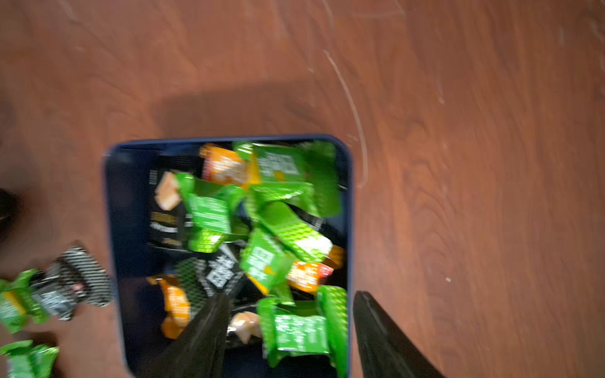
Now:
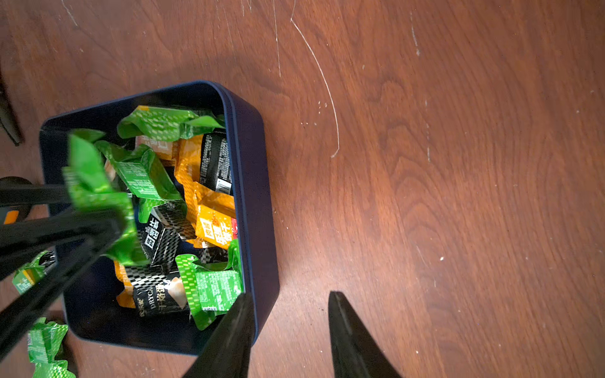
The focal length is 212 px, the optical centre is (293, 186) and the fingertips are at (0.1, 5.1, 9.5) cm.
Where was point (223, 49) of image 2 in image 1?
[253, 72]
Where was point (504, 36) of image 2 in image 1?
[513, 96]
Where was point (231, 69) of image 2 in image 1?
[261, 93]
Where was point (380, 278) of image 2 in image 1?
[394, 297]
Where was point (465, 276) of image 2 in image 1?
[466, 294]
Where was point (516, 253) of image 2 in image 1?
[507, 275]
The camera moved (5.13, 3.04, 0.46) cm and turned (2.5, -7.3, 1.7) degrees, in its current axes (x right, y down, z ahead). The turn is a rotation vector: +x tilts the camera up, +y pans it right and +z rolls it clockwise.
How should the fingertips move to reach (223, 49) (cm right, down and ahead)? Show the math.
Match in image 1: (253, 72)
Lens distortion: small
With the camera's turn undone = (253, 72) rotated by (-2.5, 7.3, -1.7) degrees = (278, 86)
Parallax in x = 278 − 223 = 55 px
Pixels from centre = 278 − 293 = -15 px
Depth = (focal length × move right − pixels from centre × move ahead) / parallax = (212 × 5.13 − (-15) × 0.46) / 55 = (1087.56 − (-6.9)) / 55 = 1094.46 / 55 = 19.9 cm
Right of the camera ≈ -6.6 cm
Down from the camera ≈ -11.9 cm
From the fingertips = (right, down, depth) − fingertips = (-6.6, -11.9, 19.9) − (0.1, 5.1, 9.5) = (-6.7, -17.0, 10.4) cm
Between the fingers? no
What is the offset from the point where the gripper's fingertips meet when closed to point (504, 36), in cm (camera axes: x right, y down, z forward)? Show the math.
Match in image 1: (513, 96)
Lens distortion: small
With the camera's turn undone = (513, 96) rotated by (-2.5, 7.3, -1.7) degrees = (569, 86)
Parallax in x = 569 − 504 = 65 px
Pixels from centre = 569 − 293 = 276 px
Depth = (focal length × move right − pixels from centre × move ahead) / parallax = (212 × 5.13 − 276 × 0.46) / 65 = (1087.56 − 126.96) / 65 = 960.6 / 65 = 14.8 cm
Right of the camera ≈ 14.8 cm
Down from the camera ≈ -9.8 cm
From the fingertips = (right, down, depth) − fingertips = (14.8, -9.8, 14.8) − (0.1, 5.1, 9.5) = (14.7, -14.9, 5.3) cm
Between the fingers? no
